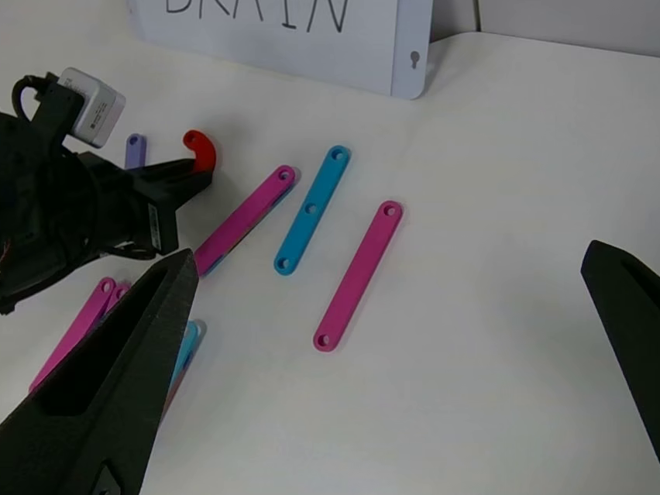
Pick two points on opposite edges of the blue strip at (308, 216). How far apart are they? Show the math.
Physical size ≈ 12.1 cm
Endpoints: (280, 274), (343, 147)
Apparent size = √((343 - 280)² + (274 - 147)²) = 142 px
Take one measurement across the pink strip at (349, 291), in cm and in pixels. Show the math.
Physical size ≈ 13.1 cm
Endpoints: (320, 350), (395, 202)
Apparent size = √((395 - 320)² + (350 - 202)²) = 166 px
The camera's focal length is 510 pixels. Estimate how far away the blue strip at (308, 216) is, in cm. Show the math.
Depth = focal length · physical size / apparent size = 510 · 12.1 / 142 = 43.5 cm
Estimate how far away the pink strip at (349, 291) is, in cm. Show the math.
Depth = focal length · physical size / apparent size = 510 · 13.1 / 166 = 40.2 cm
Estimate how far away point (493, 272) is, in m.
0.366
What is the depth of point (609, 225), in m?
0.349
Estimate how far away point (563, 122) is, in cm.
37.8
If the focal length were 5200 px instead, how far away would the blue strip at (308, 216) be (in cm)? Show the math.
Depth = focal length · physical size / apparent size = 5200 · 12.1 / 142 = 443.1 cm
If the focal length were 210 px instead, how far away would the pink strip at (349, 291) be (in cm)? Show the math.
Depth = focal length · physical size / apparent size = 210 · 13.1 / 166 = 16.6 cm
